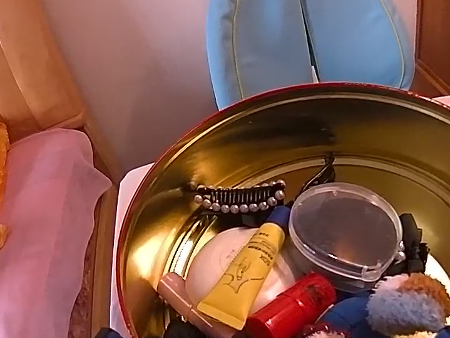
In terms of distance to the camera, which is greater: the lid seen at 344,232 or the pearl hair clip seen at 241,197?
pearl hair clip
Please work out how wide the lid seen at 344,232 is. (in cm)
7.7
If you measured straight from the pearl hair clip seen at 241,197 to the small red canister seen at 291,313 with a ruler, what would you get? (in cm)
12.5
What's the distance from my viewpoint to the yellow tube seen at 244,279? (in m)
0.222
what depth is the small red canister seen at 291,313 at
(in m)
0.208
